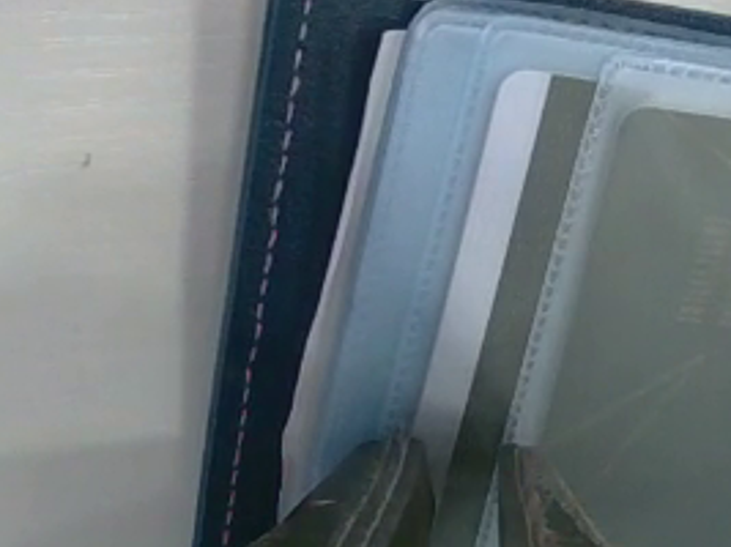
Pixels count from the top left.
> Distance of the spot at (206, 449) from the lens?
15 cm
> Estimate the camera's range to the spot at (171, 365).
14 cm
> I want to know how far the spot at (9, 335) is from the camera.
13 cm
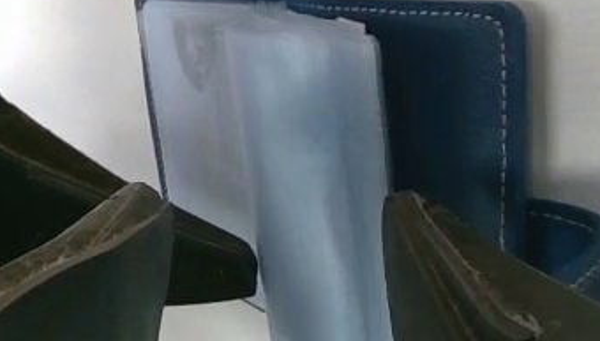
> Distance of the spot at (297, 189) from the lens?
18 cm
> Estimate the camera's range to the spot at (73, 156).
19 cm
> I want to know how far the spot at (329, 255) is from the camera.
18 cm
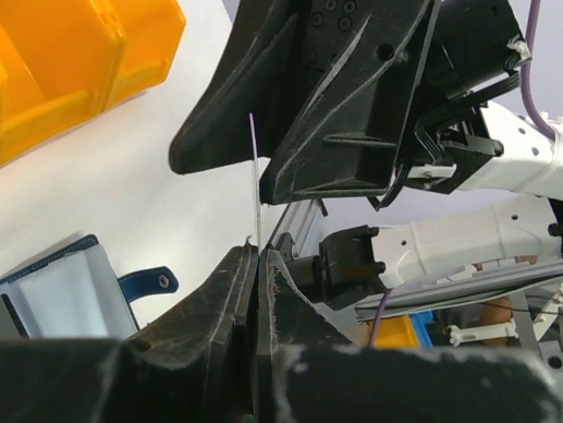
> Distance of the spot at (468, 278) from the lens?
87 cm
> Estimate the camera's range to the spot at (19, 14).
32 cm
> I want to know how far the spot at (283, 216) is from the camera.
73 cm
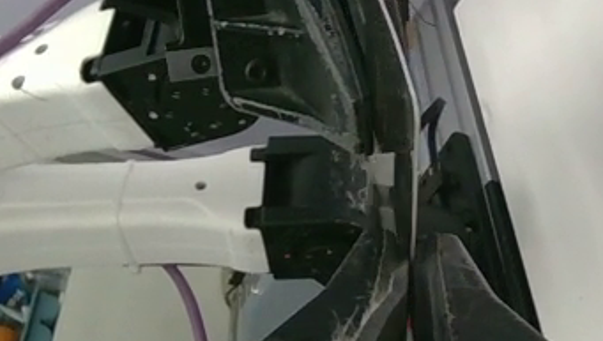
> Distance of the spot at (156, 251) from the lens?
48 cm
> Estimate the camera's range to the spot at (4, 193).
47 cm
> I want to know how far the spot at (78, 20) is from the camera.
38 cm
